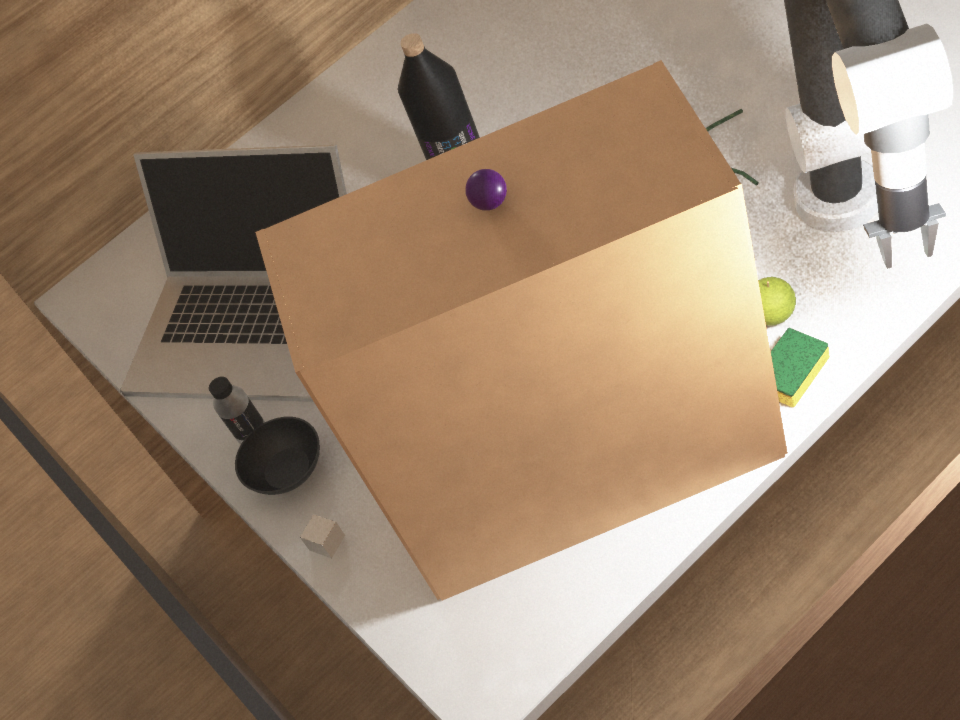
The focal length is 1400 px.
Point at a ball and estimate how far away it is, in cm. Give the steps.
Location: (486, 189)
Edges: (465, 190), (506, 190)
Size in the image = 506 - 465 = 41 px
Physical size ~ 4.2 cm
Distance = focal length * physical size / size in the image = 1400 * 4.2 / 41 = 143.4 cm
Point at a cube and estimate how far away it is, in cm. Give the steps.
Location: (322, 536)
Edges: (306, 526), (338, 545)
Size in the image = sqrt((338 - 306)**2 + (545 - 526)**2) = 37 px
Physical size ~ 5.0 cm
Distance = focal length * physical size / size in the image = 1400 * 5.0 / 37 = 189.2 cm
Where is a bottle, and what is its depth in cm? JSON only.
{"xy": [234, 408], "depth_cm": 194.3}
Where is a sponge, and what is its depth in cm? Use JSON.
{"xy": [797, 364], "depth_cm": 180.5}
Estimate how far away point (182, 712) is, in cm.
259.4
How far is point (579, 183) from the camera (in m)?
1.445
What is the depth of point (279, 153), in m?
2.072
